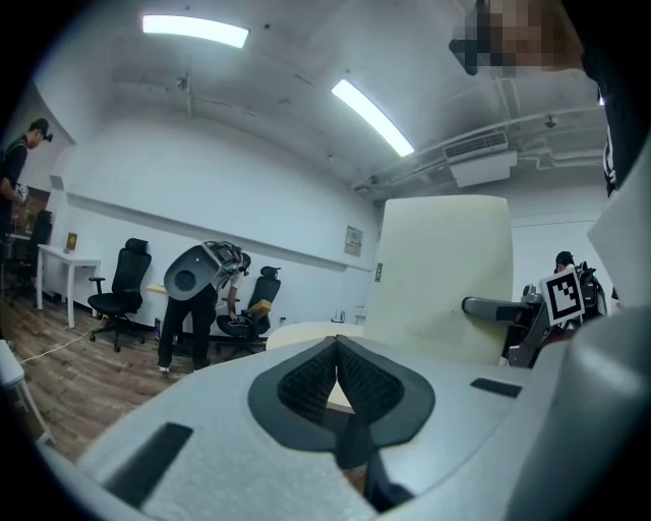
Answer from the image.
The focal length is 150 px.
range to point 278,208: 2.16 metres
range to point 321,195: 2.60 metres
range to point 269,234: 2.09 metres
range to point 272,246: 2.22 metres
